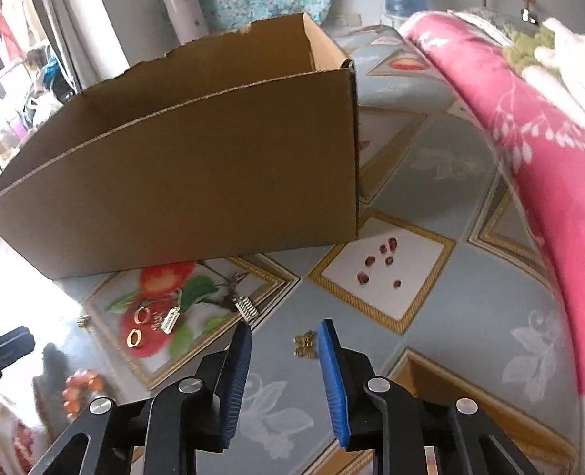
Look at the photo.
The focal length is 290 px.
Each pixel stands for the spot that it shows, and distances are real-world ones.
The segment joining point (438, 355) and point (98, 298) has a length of 248 millimeters.
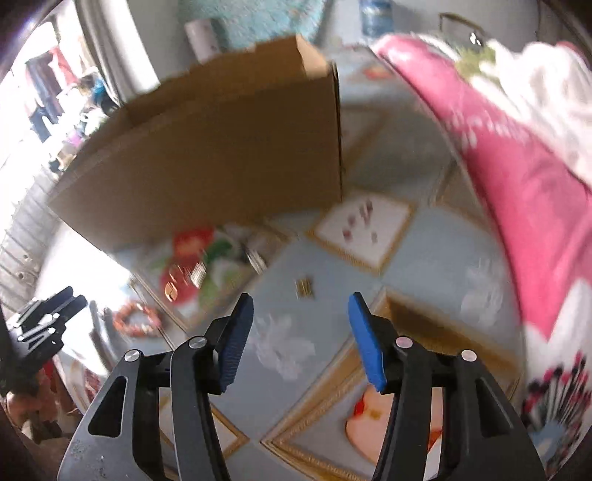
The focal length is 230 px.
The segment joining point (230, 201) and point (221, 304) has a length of 82 millimeters.
